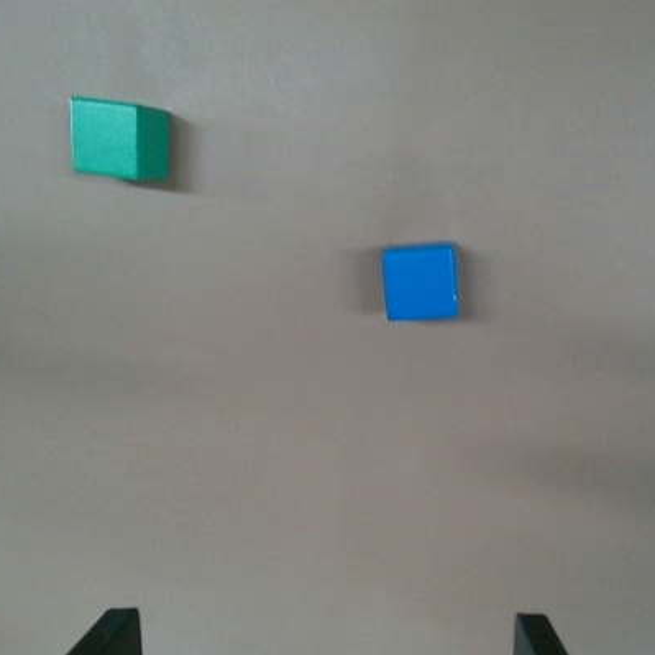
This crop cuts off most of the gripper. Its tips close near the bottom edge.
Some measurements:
For the TCP to aim directly at the blue block at pixel x=417, y=271, the required in-plane correction is two inches to the right and four inches up.
The approach depth from the fingertips to the blue block at pixel x=417, y=271 is about eleven inches.
